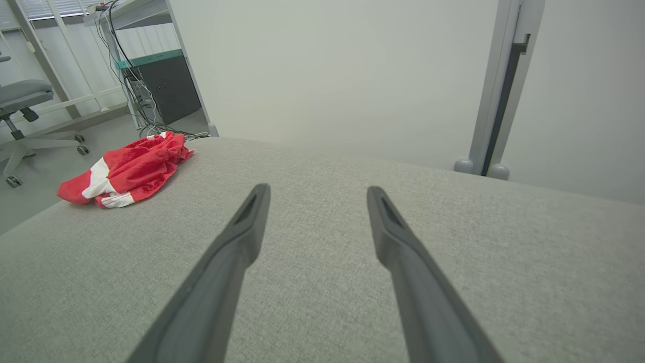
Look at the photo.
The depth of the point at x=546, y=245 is 20.3 cm.
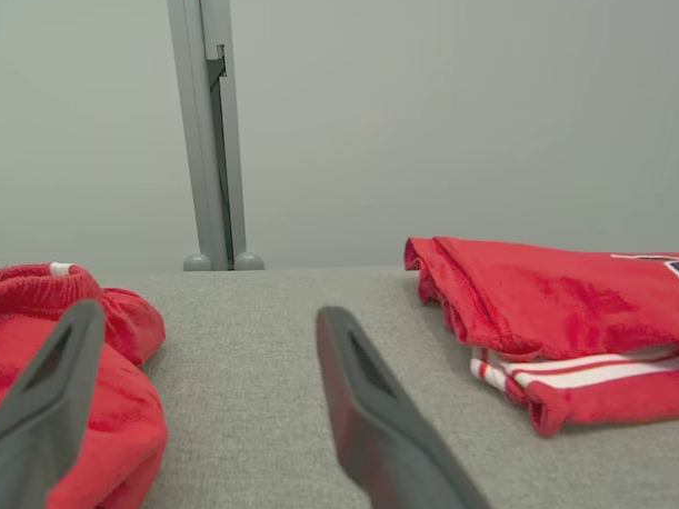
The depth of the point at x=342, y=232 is 71.0 cm.
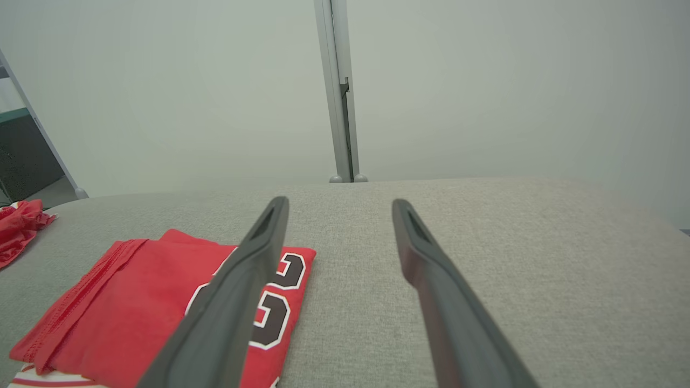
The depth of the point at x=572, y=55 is 52.6 cm.
